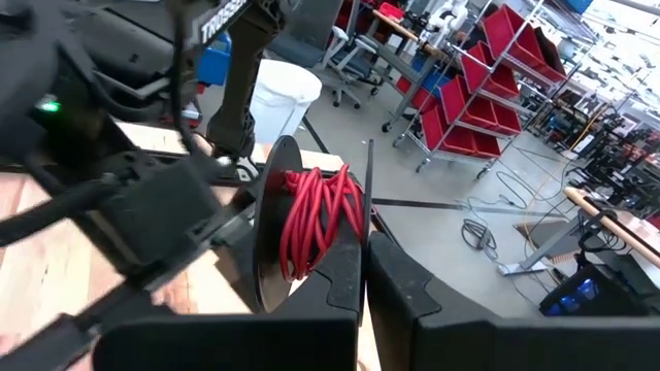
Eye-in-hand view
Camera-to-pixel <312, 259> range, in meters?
0.12 m
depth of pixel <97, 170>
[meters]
0.19 m
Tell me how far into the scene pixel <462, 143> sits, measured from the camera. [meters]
3.34 m
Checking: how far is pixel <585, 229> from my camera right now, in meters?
2.27 m
